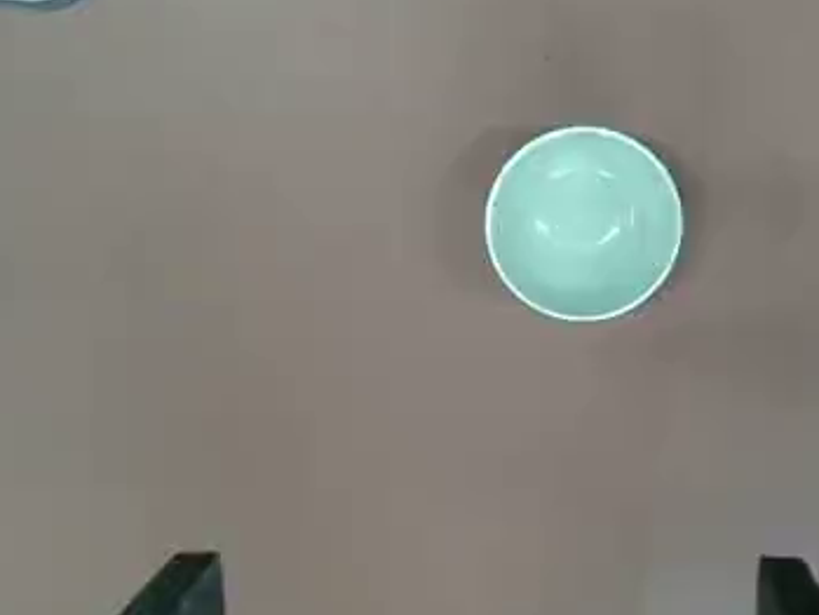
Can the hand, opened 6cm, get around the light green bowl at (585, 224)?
no
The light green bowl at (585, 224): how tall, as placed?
4.2cm
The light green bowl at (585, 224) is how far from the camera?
59.8cm
